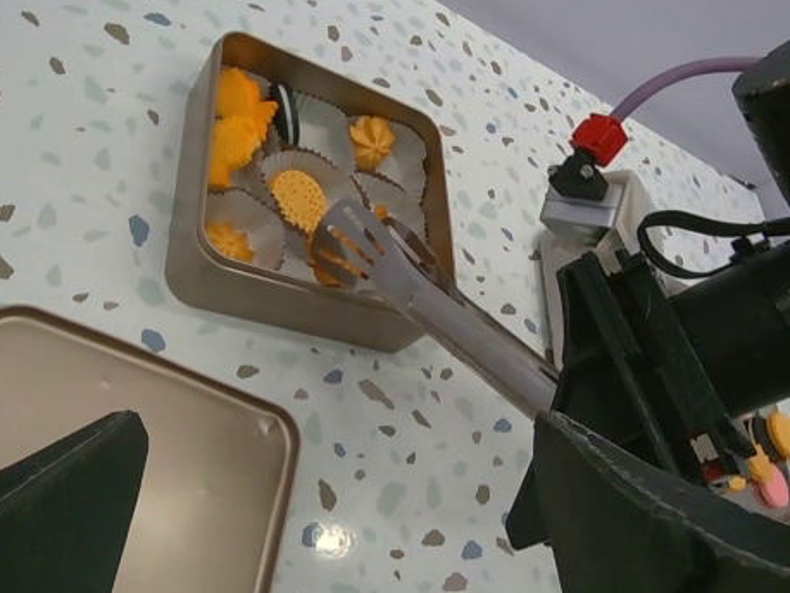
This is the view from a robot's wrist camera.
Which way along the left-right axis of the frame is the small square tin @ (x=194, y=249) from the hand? Left
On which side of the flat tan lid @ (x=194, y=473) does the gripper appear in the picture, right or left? Right
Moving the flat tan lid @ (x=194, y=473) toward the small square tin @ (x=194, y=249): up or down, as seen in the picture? Up
